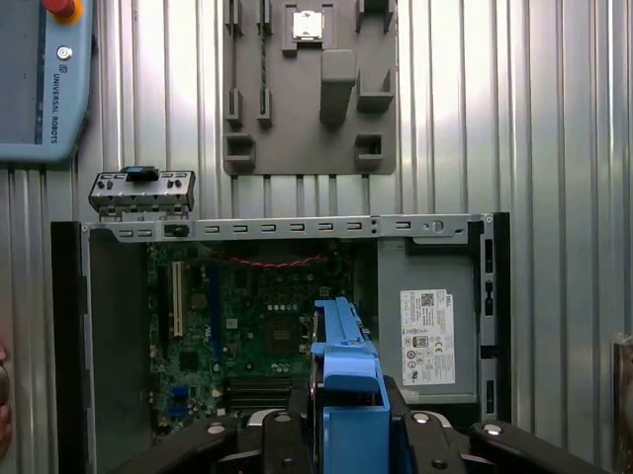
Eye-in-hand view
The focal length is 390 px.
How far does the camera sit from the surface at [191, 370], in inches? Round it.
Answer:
18 in.
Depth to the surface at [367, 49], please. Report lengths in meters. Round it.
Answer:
0.47 m.
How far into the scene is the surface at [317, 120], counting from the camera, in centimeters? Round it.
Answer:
47 cm.
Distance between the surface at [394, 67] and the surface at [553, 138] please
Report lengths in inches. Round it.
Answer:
8 in.
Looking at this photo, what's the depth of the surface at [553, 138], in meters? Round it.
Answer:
0.47 m.
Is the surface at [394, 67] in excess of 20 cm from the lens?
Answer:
Yes.
